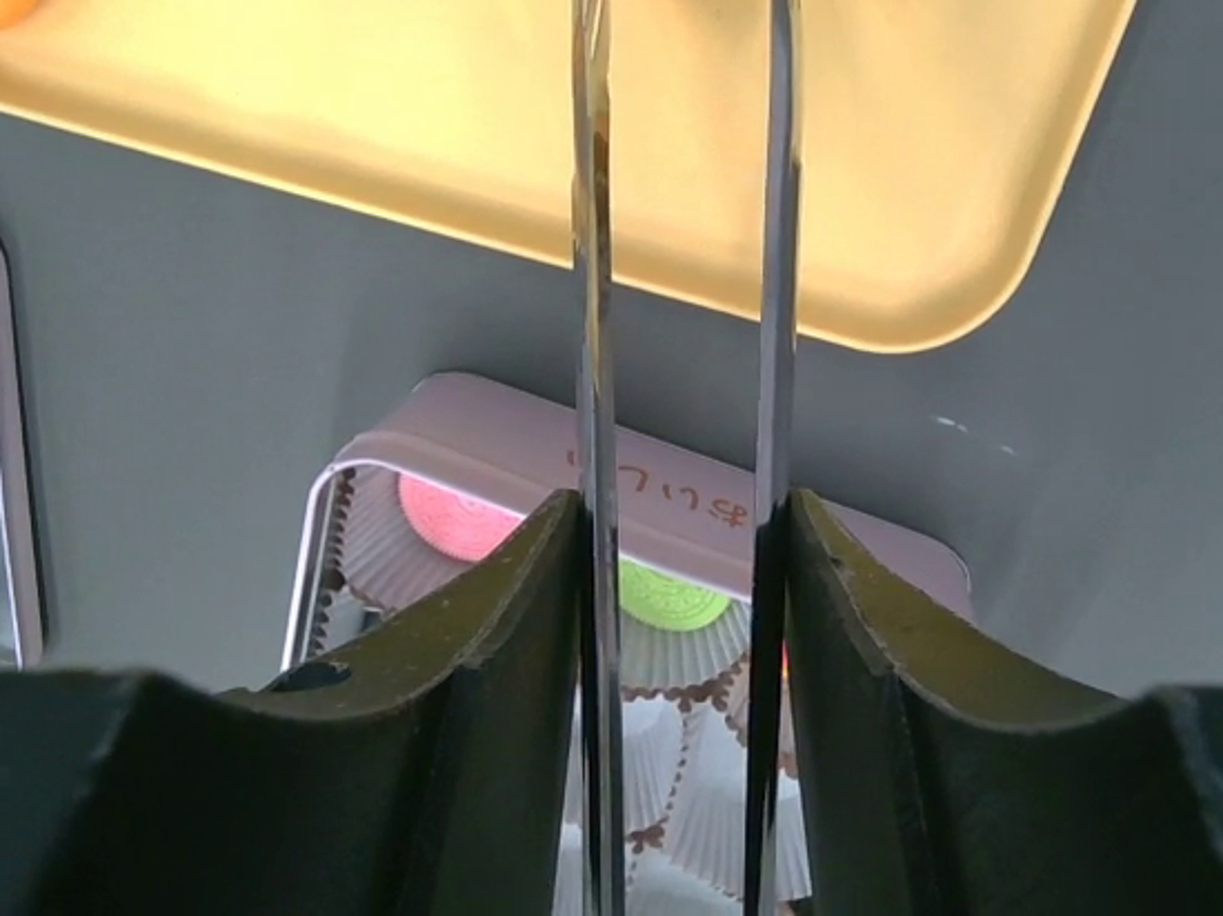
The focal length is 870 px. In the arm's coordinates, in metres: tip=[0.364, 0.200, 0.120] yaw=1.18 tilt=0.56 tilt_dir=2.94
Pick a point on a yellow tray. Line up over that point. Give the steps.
Yellow tray: pixel (319, 25)
Spot straight below the gripper: (733, 345)
Gap right in the picture ≈ -0.109 m
Gap up in the picture ≈ 0.084 m
Picture right, in the arm's axes = (cos(yaw), sin(yaw)) = (cos(1.18), sin(1.18)) = (0.381, 0.925)
Picture up, in the arm's axes = (-sin(yaw), cos(yaw)) = (-0.925, 0.381)
Move = gap right × picture right + gap up × picture up = -0.109 × (0.381, 0.925) + 0.084 × (-0.925, 0.381) = (-0.119, -0.069) m
Target = tip + move = (0.364, 0.200) + (-0.119, -0.069) = (0.245, 0.131) m
Distance to move = √((-0.119)² + (-0.069)²) = 0.138 m
Lined up to begin with (within 0.02 m)? 0.138 ≥ 0.02, so no
